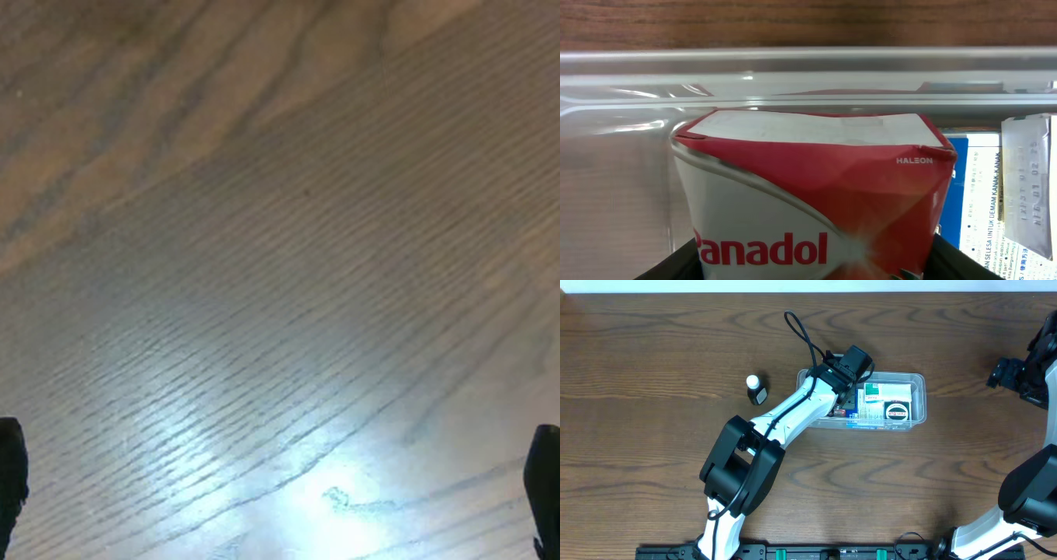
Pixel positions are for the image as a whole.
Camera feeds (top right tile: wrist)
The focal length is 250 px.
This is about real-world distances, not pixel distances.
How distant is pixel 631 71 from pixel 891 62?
14.2 centimetres

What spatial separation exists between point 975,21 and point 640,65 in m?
0.184

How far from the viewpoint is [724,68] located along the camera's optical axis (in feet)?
0.450

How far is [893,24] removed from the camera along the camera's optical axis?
0.136 meters

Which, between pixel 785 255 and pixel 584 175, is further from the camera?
pixel 584 175

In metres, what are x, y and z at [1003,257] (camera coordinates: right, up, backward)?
(0.089, -0.054, -0.115)

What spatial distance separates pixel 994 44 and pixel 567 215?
26.0 cm

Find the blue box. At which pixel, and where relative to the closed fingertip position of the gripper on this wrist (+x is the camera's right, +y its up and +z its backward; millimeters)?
(979,194), offset (76, 9, -16)

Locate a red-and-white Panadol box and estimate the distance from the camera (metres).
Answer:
(808, 194), 0.059 metres

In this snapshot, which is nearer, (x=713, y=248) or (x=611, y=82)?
(x=713, y=248)

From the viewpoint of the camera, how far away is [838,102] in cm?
13.8

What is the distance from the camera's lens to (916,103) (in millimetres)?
138

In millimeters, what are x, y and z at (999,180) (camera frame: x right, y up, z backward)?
(83, -18, -110)

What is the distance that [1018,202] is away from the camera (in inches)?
3.92

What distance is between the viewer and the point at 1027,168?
0.095 metres

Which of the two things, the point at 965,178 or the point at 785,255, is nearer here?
the point at 785,255

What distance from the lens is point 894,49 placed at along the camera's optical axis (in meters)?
0.137

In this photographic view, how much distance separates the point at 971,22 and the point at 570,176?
0.240 m

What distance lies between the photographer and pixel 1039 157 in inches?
3.51
